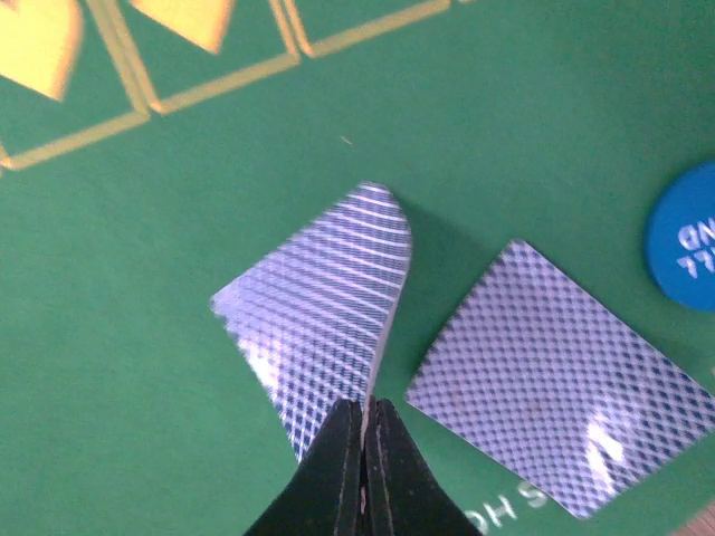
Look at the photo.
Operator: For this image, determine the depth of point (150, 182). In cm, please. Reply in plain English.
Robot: Looks like 12.5 cm.
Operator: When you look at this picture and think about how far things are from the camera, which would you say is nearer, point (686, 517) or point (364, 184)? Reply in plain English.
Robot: Point (364, 184) is closer.
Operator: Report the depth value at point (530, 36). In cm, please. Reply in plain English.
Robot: Close to 12.5 cm.
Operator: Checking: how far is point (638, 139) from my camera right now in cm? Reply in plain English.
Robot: Somewhere near 13.3 cm.
